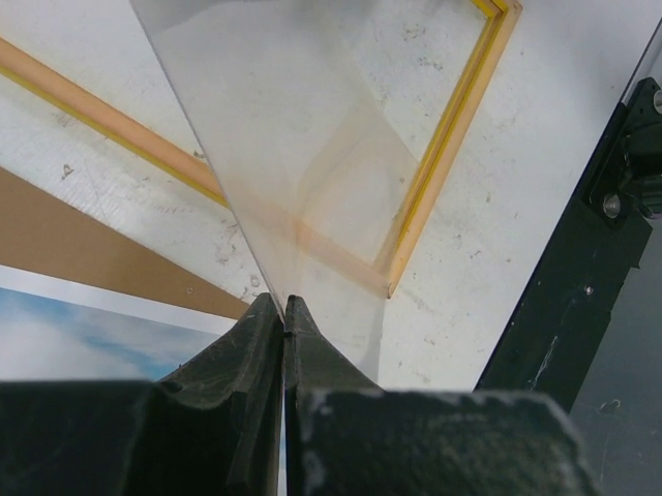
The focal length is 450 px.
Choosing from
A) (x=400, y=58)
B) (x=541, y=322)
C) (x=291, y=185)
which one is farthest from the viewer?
(x=541, y=322)

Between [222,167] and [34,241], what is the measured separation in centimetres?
14.5

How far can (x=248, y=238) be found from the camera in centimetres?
36.0

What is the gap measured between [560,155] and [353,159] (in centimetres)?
26.9

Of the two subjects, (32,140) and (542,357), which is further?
(542,357)

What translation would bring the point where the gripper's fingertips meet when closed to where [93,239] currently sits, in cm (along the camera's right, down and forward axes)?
(-15.4, -2.5, 15.9)

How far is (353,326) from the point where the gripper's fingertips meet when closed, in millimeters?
261

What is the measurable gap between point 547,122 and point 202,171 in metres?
0.391

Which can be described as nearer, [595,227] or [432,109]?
[432,109]

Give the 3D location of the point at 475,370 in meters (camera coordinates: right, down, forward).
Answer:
(0.147, 0.126, 0.469)

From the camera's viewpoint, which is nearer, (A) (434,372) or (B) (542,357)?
(A) (434,372)

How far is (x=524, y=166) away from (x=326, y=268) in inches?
10.36

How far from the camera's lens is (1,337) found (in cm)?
28.0

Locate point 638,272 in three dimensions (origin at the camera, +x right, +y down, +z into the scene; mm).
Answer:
(384, 31, 585)

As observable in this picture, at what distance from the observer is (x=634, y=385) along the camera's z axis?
0.579 meters

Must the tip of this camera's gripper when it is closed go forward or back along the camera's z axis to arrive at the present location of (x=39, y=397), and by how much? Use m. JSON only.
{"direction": "back", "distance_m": 0.117}

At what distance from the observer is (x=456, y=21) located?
0.460 meters

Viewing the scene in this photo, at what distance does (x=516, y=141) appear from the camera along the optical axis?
495 mm

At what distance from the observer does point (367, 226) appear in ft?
1.344

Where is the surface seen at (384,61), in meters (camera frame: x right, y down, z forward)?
(0.049, -0.173, 0.422)

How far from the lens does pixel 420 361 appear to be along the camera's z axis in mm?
438

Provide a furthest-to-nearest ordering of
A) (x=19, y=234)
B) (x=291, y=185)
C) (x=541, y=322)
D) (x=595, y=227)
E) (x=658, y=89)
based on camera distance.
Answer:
1. (x=658, y=89)
2. (x=595, y=227)
3. (x=541, y=322)
4. (x=291, y=185)
5. (x=19, y=234)

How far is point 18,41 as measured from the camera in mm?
289

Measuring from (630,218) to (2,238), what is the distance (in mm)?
659

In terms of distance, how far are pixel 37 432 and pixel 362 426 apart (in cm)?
2.3

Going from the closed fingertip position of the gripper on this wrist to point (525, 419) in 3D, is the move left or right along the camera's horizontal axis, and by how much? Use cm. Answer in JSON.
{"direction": "right", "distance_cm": 3.0}

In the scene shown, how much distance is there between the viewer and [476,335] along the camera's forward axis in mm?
470
